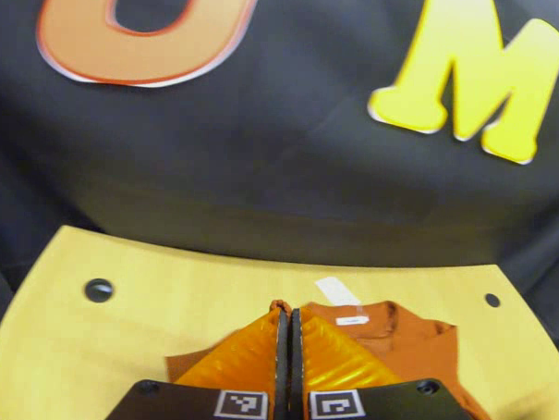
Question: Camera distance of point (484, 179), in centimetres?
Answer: 41.2cm or so.

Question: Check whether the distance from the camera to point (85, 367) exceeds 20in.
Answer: No.

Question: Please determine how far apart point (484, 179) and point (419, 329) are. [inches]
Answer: It's about 12.8in.

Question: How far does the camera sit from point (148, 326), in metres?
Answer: 0.389m from the camera.

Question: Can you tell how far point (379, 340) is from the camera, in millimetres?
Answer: About 435mm from the camera.

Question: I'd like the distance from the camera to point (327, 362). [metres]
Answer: Somewhere near 0.095m.

